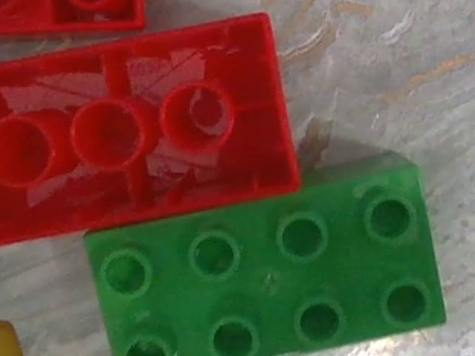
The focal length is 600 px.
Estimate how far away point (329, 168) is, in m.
0.12
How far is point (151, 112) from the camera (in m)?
0.11
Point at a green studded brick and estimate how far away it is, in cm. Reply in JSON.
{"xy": [264, 271], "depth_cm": 11.0}
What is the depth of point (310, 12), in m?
0.13
